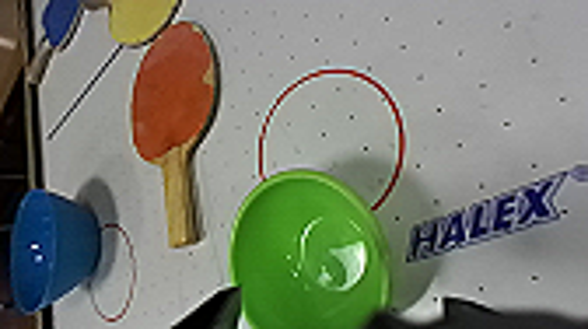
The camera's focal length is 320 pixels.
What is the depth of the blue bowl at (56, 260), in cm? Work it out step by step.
Real span ≈ 12.3 cm
Edge pixels: (56, 197), (56, 299)
Span in the image = 299 − 197 = 102 px
Depth = focal length × real span ÷ span in the image = 320 × 12.3 ÷ 102 = 38.6 cm
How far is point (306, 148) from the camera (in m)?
0.252
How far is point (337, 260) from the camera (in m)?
0.219
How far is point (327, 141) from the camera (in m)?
0.241
